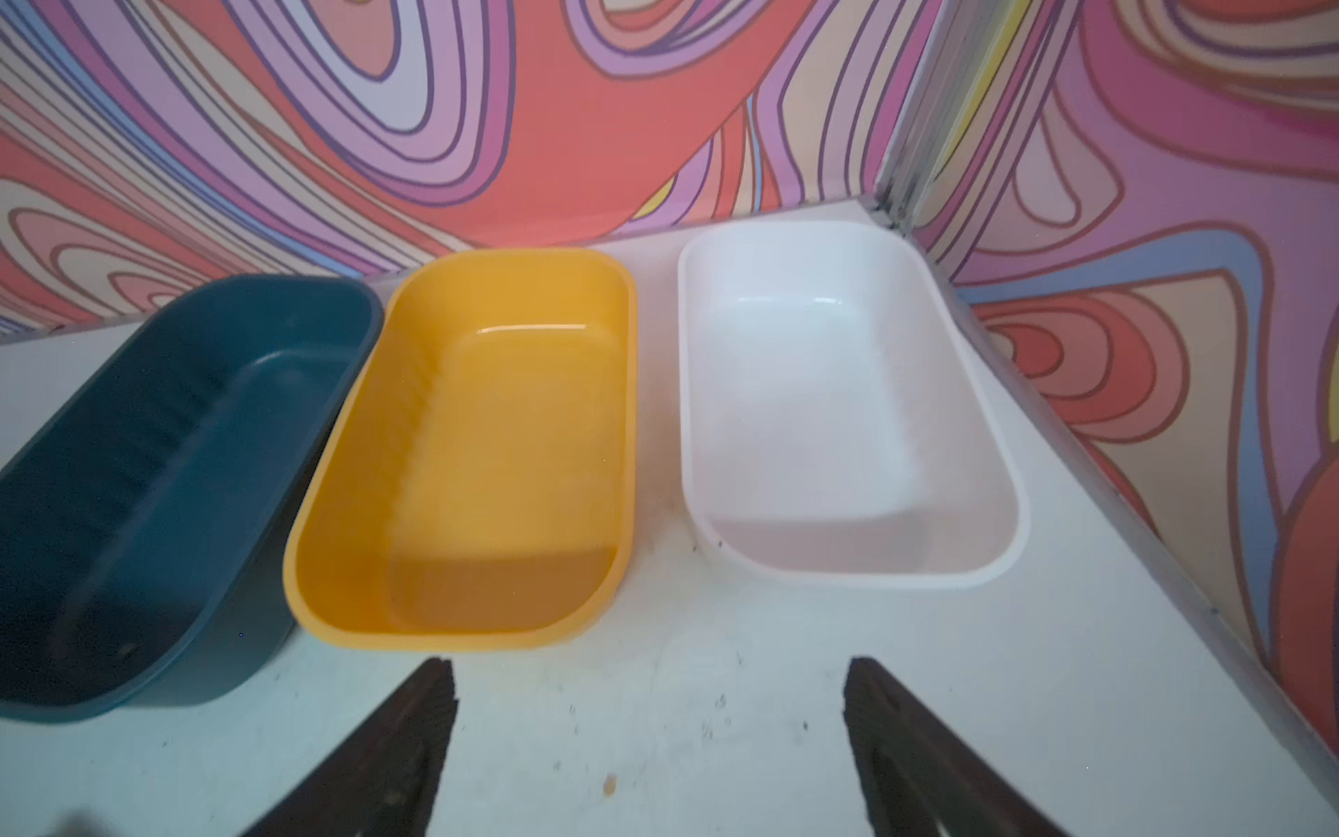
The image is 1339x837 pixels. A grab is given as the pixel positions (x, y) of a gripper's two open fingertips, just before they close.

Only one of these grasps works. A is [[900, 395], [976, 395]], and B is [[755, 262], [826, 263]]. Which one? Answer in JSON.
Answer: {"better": "A", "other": "too_narrow"}

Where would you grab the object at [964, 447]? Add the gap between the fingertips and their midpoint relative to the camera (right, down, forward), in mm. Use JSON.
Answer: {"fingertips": [[660, 376], [702, 374]], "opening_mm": 27, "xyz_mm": [25, -25, 301]}

